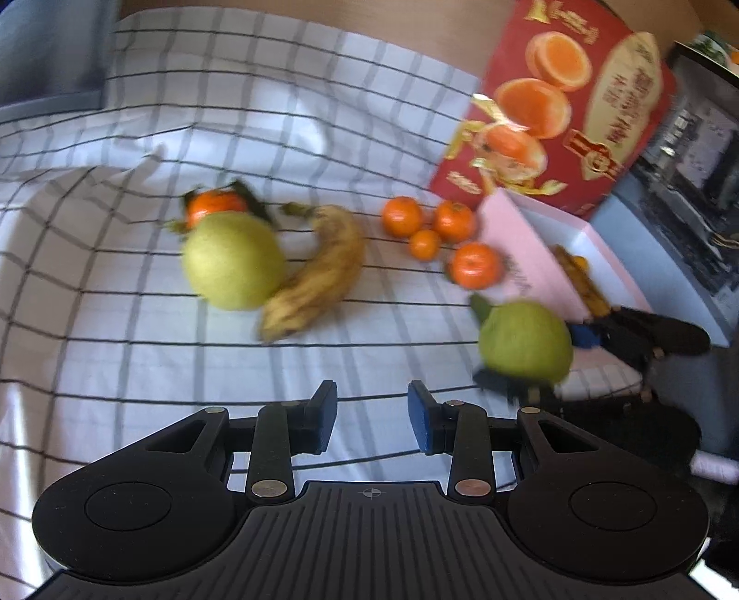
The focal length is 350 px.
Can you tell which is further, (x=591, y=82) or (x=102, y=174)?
(x=591, y=82)

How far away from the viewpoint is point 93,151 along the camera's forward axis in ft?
0.756

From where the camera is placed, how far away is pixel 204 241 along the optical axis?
0.571ft

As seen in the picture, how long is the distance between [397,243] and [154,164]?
24.5 cm

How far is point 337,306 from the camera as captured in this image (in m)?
0.249

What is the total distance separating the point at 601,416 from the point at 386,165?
0.341 metres

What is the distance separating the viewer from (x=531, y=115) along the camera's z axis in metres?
0.319

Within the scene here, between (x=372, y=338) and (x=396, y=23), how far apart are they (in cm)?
34.6

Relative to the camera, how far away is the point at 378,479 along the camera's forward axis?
17.6 cm

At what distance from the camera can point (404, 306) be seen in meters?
0.273

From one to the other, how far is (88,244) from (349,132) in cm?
27.5

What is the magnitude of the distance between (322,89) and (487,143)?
0.645 ft

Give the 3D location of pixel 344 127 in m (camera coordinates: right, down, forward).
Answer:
(-0.027, -0.188, 0.333)

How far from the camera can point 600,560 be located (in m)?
0.035

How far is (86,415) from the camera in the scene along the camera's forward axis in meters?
0.135

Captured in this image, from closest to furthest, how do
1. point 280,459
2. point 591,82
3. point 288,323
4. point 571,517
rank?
point 571,517 → point 280,459 → point 288,323 → point 591,82

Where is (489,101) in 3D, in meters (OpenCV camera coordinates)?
(0.136, -0.234, 0.331)

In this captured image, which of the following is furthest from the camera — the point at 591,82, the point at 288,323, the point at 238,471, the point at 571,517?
the point at 591,82

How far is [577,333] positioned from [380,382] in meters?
0.137

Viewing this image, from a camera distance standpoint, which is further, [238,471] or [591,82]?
[591,82]

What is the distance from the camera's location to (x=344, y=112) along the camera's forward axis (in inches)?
13.05

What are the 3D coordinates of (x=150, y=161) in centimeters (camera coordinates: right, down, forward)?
(-20.1, -13.2, 25.2)
